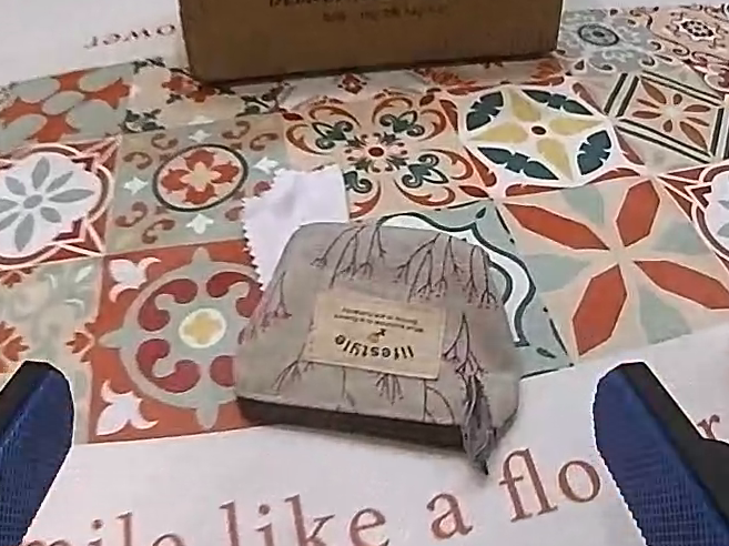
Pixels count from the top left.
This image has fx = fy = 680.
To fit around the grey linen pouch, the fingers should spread ten centimetres.
